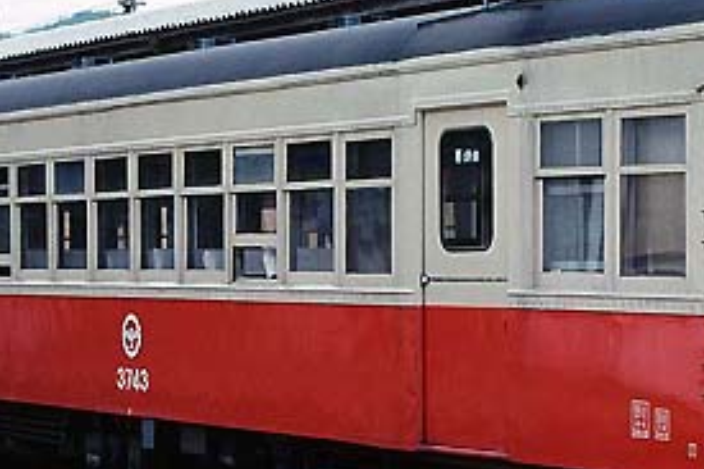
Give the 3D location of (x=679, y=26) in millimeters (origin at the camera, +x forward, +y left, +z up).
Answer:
(9805, -1498, 951)

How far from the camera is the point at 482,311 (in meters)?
11.0

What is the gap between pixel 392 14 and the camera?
13.5 meters

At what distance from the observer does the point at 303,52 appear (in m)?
12.7

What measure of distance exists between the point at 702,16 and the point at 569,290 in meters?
1.54

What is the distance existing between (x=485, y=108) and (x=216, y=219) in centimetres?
279

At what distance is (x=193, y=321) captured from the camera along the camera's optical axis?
44.5 ft

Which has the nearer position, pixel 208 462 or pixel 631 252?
pixel 631 252

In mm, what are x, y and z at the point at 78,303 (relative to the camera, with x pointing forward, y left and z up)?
(14855, 1859, -471)

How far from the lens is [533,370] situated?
419 inches

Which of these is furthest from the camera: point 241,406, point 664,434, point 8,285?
point 8,285

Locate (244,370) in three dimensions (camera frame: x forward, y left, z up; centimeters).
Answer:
(1307, 65, -82)

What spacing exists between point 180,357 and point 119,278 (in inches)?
35.9

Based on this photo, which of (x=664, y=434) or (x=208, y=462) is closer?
(x=664, y=434)

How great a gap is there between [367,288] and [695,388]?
2.66 meters

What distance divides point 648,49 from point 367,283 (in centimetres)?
254

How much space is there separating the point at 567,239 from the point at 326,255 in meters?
2.11

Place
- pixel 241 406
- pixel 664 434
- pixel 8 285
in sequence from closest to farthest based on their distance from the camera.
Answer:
pixel 664 434
pixel 241 406
pixel 8 285

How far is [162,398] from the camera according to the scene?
14013mm

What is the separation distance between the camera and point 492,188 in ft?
35.9

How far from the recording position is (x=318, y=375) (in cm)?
1230

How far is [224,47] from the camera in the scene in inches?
542

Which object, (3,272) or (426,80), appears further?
(3,272)
